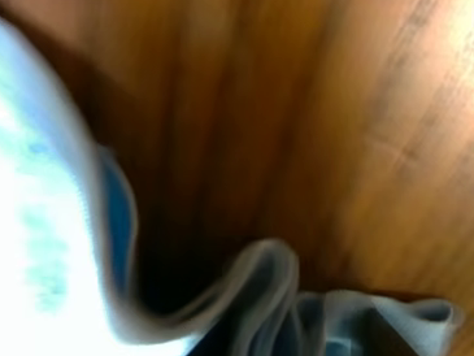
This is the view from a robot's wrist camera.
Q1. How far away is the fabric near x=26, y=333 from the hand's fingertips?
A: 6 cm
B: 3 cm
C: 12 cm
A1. A

